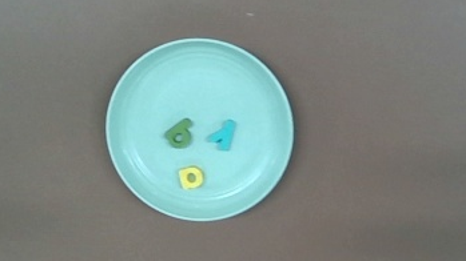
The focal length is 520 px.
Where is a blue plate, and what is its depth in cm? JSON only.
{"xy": [207, 167], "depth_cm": 57.8}
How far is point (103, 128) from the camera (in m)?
0.577
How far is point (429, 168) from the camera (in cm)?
57.9
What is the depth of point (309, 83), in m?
0.560
